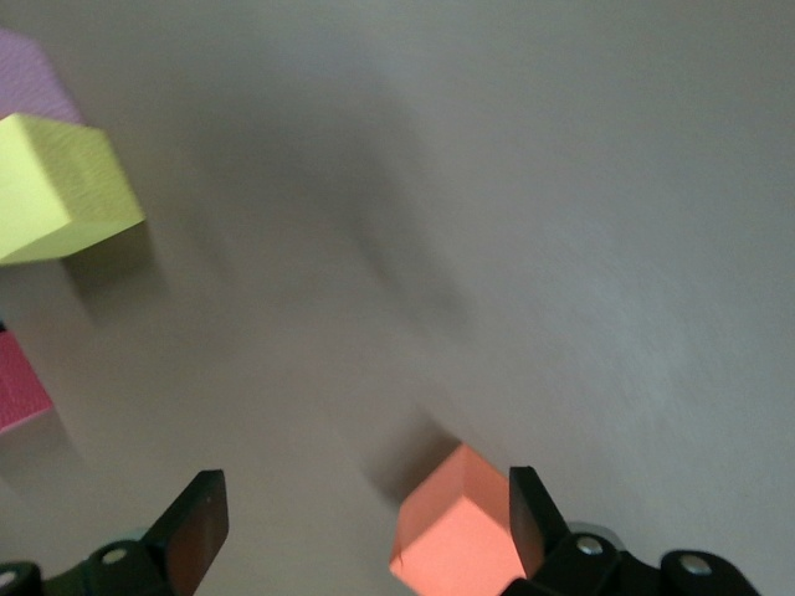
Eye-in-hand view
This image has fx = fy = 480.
Input: How far is the orange block at (454, 545) from the end of the gripper fingers, in centimeters? Number only.
Output: 11.6
Input: How far must the end effector travel sideways and vertically to aim directly at the yellow block at (67, 198), in centimeters? Number only. Use signs: + is left and up.
Output: 16.3, 10.3
Input: To center the purple block at (31, 90) on the gripper's axis, what sideways and vertical motion is required, in centimeters? Number only. Positive means left and up.
Output: 19.4, 16.4
Input: Is the gap between the fingertips and the pink block at (22, 396) smaller than 60 cm?
Output: yep
Input: Question for the scene: gripper goes 20 cm ahead in its facing direction — is the yellow block at (67, 198) still beyond it?
Output: nope
Input: How far ahead of the fingertips, along the gripper's axis, is the purple block at (31, 90), in centimeters? Number only.
Output: 12.5
